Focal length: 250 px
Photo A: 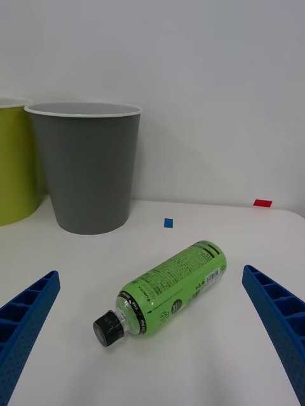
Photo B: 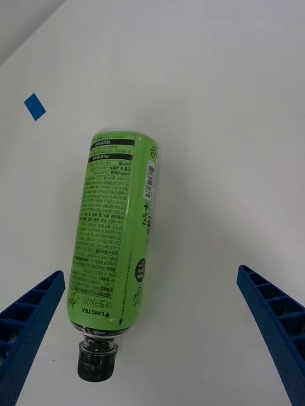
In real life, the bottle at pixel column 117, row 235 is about 8.0 inches long.
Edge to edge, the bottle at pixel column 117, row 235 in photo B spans 2.4 inches.
